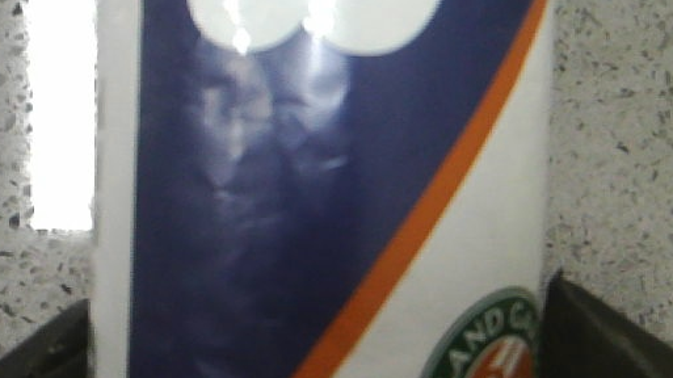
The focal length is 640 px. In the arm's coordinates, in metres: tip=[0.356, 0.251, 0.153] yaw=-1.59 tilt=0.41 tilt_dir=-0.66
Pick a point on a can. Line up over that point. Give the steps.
Can: pixel (326, 30)
Spot straight below the gripper: (331, 338)
Gap right in the image ≈ -0.012 m
Gap up in the image ≈ 0.048 m
Image right, in the arm's axes = (cos(yaw), sin(yaw)) = (cos(-1.59), sin(-1.59)) = (-0.019, -1.000)
Image up, in the arm's axes = (-sin(yaw), cos(yaw)) = (1.000, -0.019)
Move = gap right × image right + gap up × image up = -0.012 × (-0.019, -1.000) + 0.048 × (1.000, -0.019) = (0.048, 0.011) m
New position = tip + move = (0.356, 0.251) + (0.048, 0.011) = (0.404, 0.262) m
Length of the move = √(0.048² + 0.011²) = 0.049 m
Lined up before the move (within 0.02 m)? 0.049 ≥ 0.02, so no
